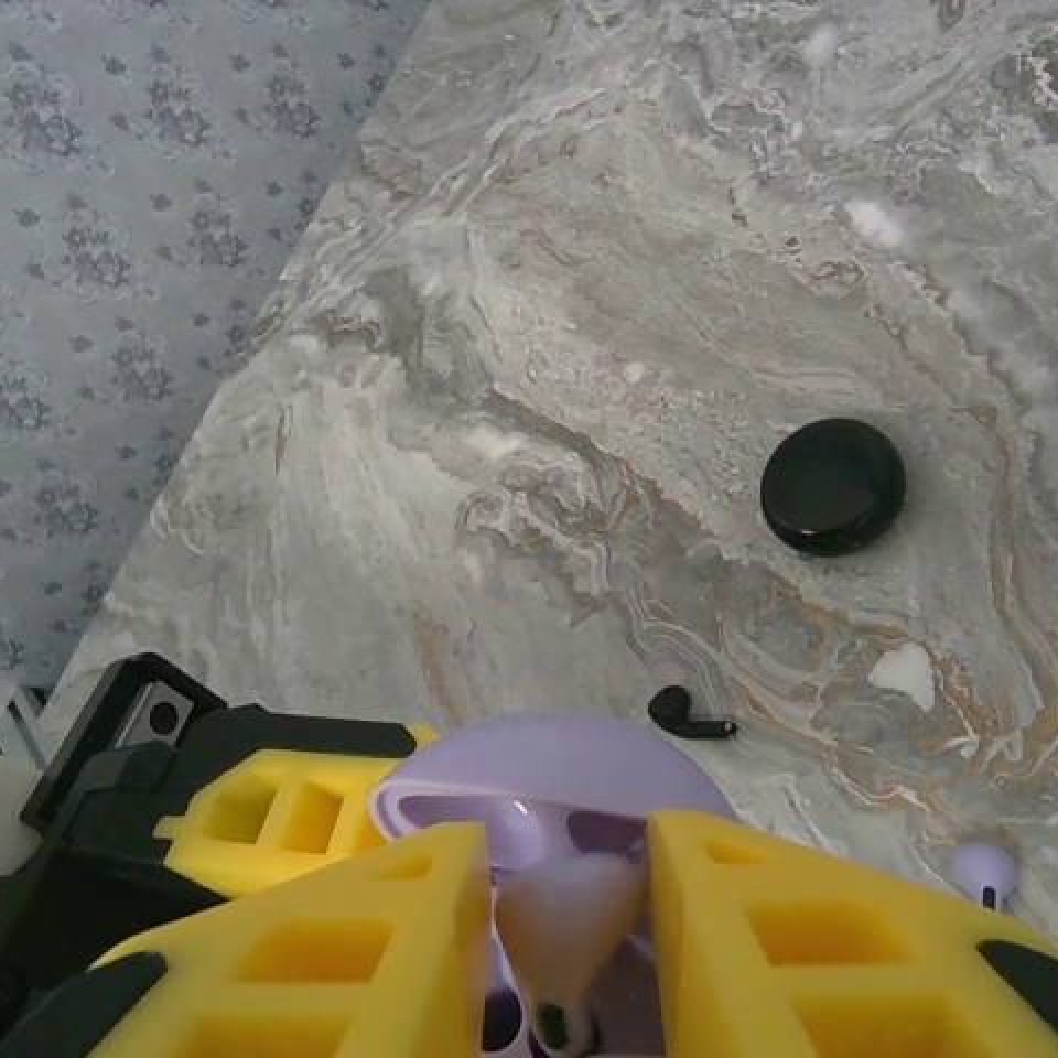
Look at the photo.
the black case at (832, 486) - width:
5 cm.
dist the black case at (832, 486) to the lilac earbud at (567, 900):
23 cm.
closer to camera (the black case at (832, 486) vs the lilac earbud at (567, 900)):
The lilac earbud.
